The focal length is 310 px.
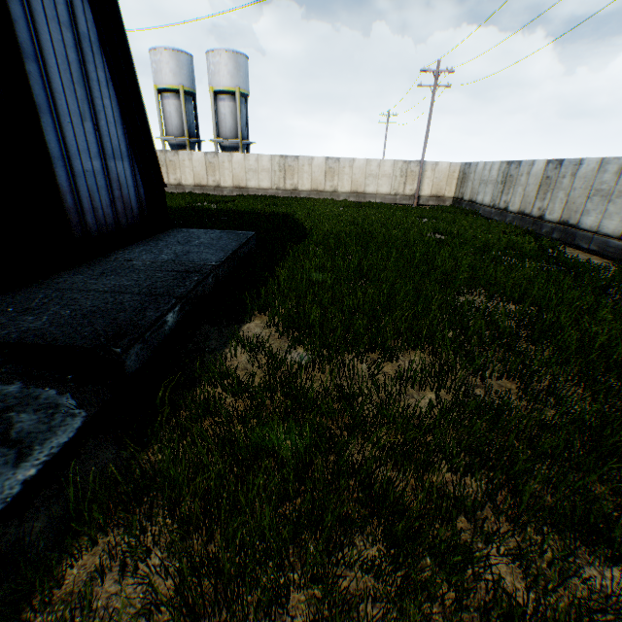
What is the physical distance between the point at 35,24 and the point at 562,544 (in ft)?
37.7

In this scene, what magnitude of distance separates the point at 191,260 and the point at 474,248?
10.1m

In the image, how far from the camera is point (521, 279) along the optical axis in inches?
338

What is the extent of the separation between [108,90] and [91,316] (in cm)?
718

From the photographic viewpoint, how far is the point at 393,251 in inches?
441

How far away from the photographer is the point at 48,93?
661 cm

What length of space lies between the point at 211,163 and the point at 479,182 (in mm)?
22811

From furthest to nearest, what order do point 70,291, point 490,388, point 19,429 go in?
point 70,291
point 490,388
point 19,429

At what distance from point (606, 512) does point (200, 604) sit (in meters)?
3.39

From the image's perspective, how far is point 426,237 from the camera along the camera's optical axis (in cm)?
1361

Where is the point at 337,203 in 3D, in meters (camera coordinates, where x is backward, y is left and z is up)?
(-25.02, -2.15, 8.64)

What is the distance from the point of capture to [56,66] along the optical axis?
6785mm

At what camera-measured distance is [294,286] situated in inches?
298

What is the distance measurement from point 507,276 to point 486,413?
652cm

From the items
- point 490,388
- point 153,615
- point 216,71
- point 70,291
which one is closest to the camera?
point 153,615

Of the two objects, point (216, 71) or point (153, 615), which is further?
point (216, 71)

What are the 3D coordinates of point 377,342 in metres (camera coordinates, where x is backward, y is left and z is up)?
(-5.63, -1.21, -0.57)

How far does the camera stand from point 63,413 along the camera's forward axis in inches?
143

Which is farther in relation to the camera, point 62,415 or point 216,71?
point 216,71

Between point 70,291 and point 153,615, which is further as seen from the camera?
point 70,291

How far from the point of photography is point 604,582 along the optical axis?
2.30 meters

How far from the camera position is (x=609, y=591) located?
90.6 inches

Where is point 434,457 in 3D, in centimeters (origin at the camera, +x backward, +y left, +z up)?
(-328, -131, -154)
